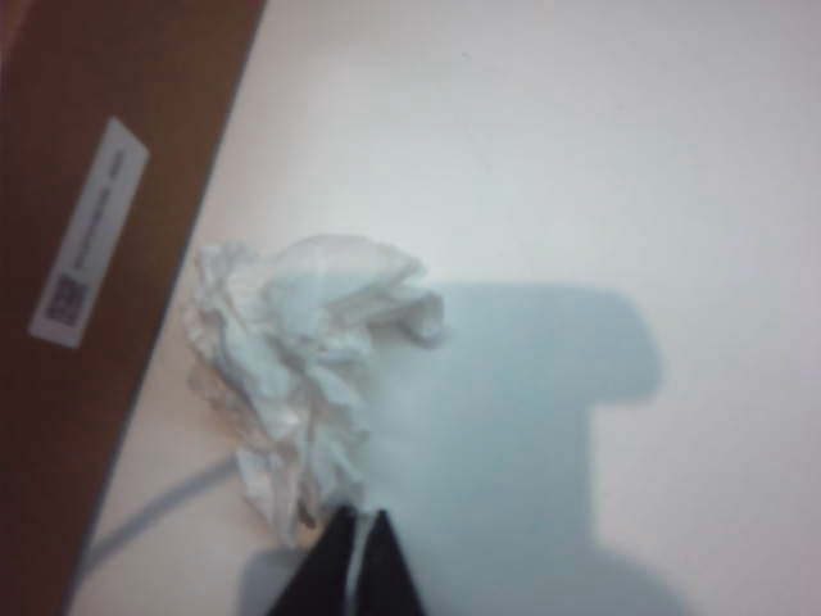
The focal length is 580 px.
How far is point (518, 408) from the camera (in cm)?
12.5
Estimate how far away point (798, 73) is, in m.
0.136
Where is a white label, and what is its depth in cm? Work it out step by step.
Pixel: (89, 231)
Edges: (51, 342), (130, 131)
Apparent size = sqrt((130 - 51)^2 + (342 - 131)^2) = 225 px
True size ≈ 4.3 cm
Depth = focal length * true size / apparent size = 580 * 4.3 / 225 = 11.1 cm
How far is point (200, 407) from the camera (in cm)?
13.4
